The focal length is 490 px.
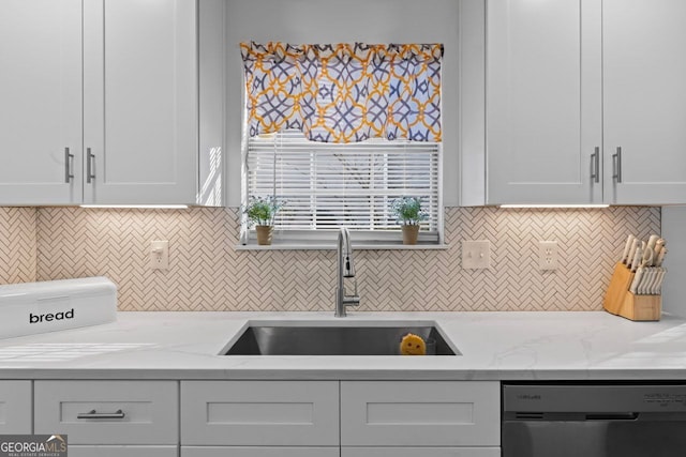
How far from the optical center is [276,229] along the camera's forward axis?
2227 millimetres

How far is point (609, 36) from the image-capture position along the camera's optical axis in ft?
5.75

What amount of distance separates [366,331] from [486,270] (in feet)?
1.98

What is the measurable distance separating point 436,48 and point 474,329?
120cm

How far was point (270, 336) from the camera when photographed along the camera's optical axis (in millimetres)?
1957

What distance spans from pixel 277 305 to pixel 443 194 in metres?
0.88

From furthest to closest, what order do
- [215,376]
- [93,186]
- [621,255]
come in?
[621,255] > [93,186] > [215,376]

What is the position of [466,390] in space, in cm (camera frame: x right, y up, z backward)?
(34, -45, -135)

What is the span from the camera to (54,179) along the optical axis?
68.5 inches

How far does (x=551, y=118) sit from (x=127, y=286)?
185cm

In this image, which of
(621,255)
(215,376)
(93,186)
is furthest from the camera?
(621,255)

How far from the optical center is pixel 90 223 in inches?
83.2

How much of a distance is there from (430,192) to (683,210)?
1.02 m

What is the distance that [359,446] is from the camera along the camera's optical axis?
1.35 m

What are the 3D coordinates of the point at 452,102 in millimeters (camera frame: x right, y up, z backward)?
(481, 553, -2125)

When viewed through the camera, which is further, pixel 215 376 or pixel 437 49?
pixel 437 49

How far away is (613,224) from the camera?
6.89ft

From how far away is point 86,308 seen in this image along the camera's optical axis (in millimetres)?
1810

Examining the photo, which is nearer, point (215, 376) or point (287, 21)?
point (215, 376)

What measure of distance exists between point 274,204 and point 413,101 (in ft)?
2.52

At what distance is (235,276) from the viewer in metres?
2.13

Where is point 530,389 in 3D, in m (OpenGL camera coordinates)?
(0.52, -0.44, -1.34)
